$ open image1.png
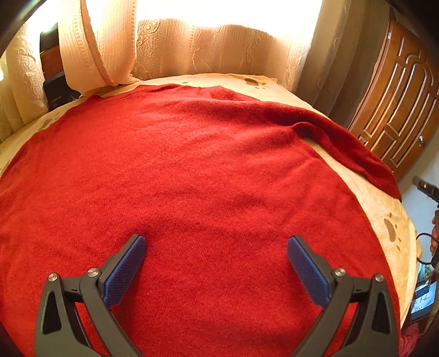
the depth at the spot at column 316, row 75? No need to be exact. 0.43 meters.
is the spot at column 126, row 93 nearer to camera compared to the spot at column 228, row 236 No.
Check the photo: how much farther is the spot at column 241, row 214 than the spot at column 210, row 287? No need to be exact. 0.04 meters.
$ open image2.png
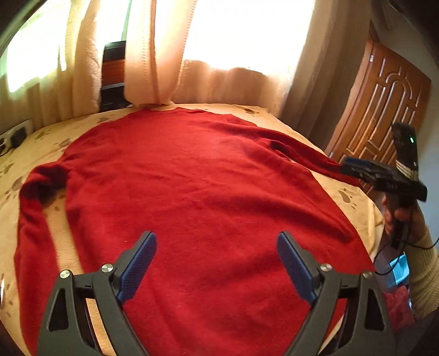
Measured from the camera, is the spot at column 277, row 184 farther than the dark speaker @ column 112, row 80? No.
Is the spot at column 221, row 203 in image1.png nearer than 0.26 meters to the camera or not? Yes.
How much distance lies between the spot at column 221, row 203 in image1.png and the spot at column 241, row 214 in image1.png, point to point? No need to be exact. 0.02 meters.
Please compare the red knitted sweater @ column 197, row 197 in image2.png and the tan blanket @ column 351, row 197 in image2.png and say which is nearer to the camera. The red knitted sweater.
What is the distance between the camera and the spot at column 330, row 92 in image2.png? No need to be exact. 0.65 meters.
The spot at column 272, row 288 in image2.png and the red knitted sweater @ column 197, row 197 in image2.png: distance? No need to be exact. 0.15 meters.
